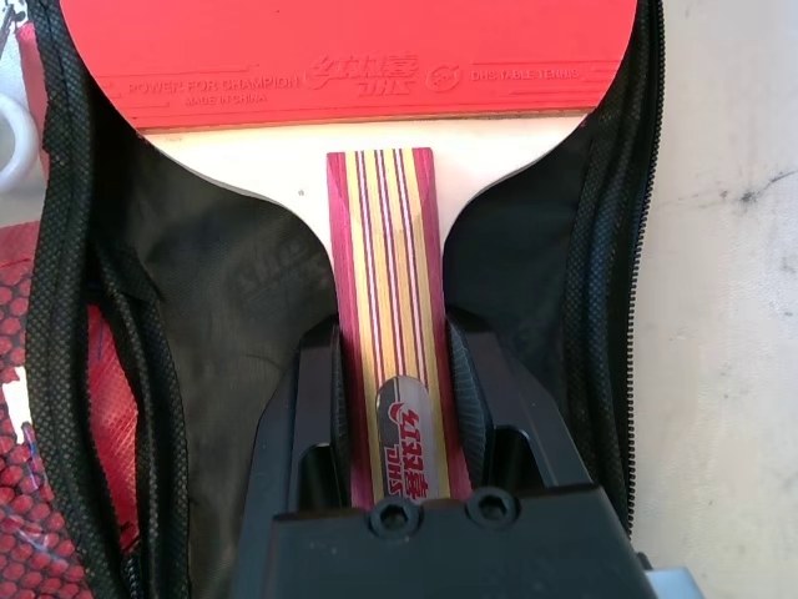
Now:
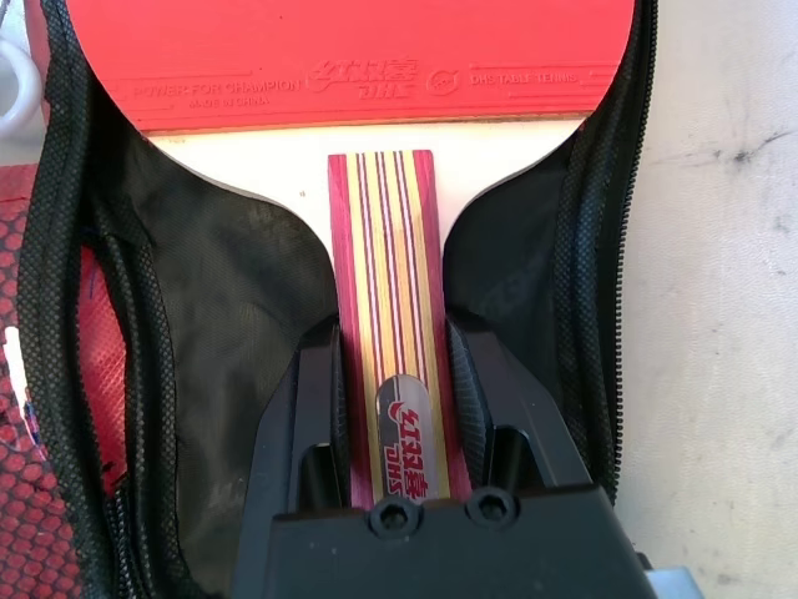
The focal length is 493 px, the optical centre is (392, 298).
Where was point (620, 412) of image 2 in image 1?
[632, 460]
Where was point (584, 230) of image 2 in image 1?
[595, 277]
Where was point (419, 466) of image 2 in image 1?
moved
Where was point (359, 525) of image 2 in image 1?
on the gripper
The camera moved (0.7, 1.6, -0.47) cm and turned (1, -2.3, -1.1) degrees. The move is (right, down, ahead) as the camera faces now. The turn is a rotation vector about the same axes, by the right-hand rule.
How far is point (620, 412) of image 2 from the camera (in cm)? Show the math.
Same point in image 1: (632, 460)
Lens distortion: small
Without the rotation = (632, 460) rotated by (-1, 2.3, 1.1) degrees = (655, 478)
Disparity in y = 478 − 412 = 66 px
Pixels from centre = 478 − 298 = 180 px
Depth = (focal length × move down − pixels from centre × move ahead) ÷ disparity = (493 × 1.6 − 180 × (-0.47)) ÷ 66 = (788.8 − (-84.6)) ÷ 66 = 873.4 ÷ 66 = 13.2 cm
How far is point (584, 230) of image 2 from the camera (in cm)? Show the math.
Same point in image 1: (595, 277)
Lens distortion: small
Without the rotation = (595, 277) rotated by (-1, 2.3, 1.1) degrees = (619, 289)
Disparity in y = 289 − 230 = 59 px
Pixels from centre = 289 − 298 = -9 px
Depth = (focal length × move down − pixels from centre × move ahead) ÷ disparity = (493 × 1.6 − (-9) × (-0.47)) ÷ 59 = (788.8 − 4.23) ÷ 59 = 784.57 ÷ 59 = 13.3 cm
